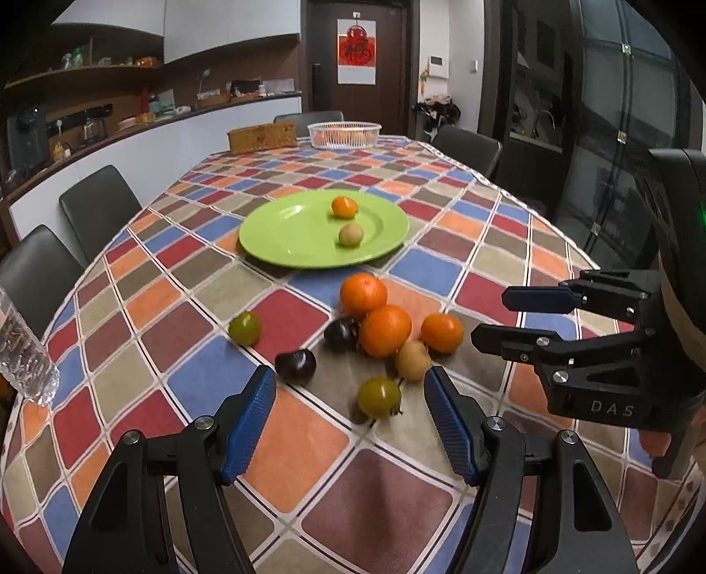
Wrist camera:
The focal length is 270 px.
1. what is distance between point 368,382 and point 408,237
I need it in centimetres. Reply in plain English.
Point 368,382 and point 408,237 sit about 23.1 centimetres from each other.
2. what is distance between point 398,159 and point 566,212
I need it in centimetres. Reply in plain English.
Point 398,159 and point 566,212 sit about 110.2 centimetres from each other.
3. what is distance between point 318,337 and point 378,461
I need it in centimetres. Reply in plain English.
Point 318,337 and point 378,461 sit about 11.1 centimetres from each other.
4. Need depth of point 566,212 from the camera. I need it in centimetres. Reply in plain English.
Relative to the camera, point 566,212 sits at a depth of 106.7 centimetres.
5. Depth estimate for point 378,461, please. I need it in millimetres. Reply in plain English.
Point 378,461 appears at a camera distance of 146 millimetres.
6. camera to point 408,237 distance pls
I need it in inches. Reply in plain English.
Point 408,237 sits 13.5 inches from the camera.
